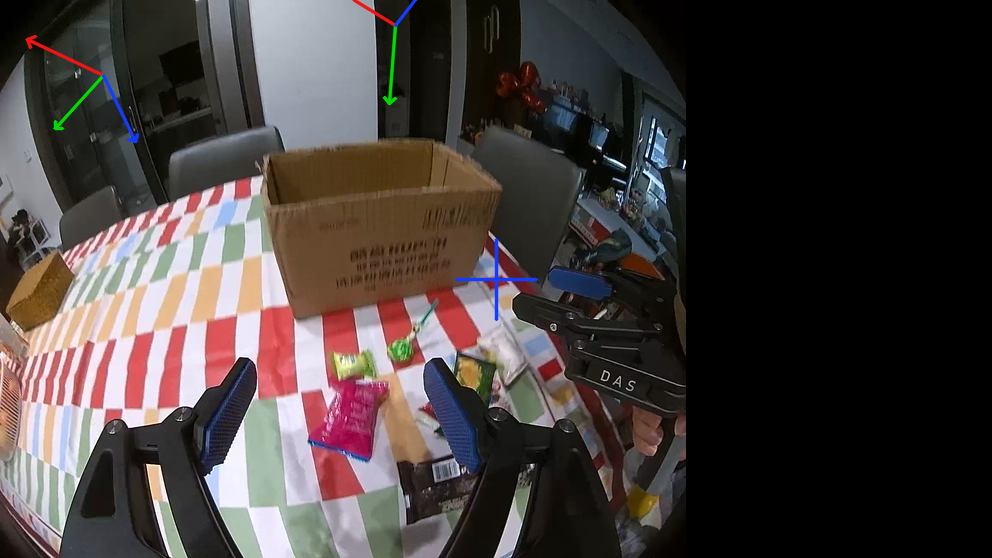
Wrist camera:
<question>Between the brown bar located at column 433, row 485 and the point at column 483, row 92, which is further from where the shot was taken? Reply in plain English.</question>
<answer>Of the point at column 483, row 92 and the brown bar located at column 433, row 485, the camera is farther from the point at column 483, row 92.</answer>
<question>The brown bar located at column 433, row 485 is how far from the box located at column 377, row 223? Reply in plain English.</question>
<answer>The brown bar located at column 433, row 485 lies at a distance from the box located at column 377, row 223 of about 0.233 metres.</answer>
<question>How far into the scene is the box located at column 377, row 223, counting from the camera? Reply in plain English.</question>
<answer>The z-distance from the camera to the box located at column 377, row 223 is 0.223 metres.</answer>
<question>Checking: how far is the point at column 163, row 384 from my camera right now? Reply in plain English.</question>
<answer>From where the picture was taken, the point at column 163, row 384 is about 0.253 metres away.</answer>
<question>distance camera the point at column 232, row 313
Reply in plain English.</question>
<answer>The point at column 232, row 313 appears at a camera distance of 0.323 metres.</answer>
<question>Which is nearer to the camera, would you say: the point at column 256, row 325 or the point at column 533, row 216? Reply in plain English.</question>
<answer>Looking at the point at column 256, row 325 and the point at column 533, row 216, the camera sits closer to the point at column 256, row 325.</answer>
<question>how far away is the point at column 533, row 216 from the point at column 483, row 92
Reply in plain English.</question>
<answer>The Euclidean distance from the point at column 483, row 92 to the point at column 533, row 216 measures 2.120 metres.</answer>
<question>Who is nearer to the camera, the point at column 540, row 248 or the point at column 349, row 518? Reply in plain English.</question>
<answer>Out of the point at column 540, row 248 and the point at column 349, row 518, closest to the camera is the point at column 349, row 518.</answer>
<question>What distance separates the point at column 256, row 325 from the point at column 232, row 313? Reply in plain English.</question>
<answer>The actual distance between the point at column 256, row 325 and the point at column 232, row 313 is close to 0.042 metres.</answer>
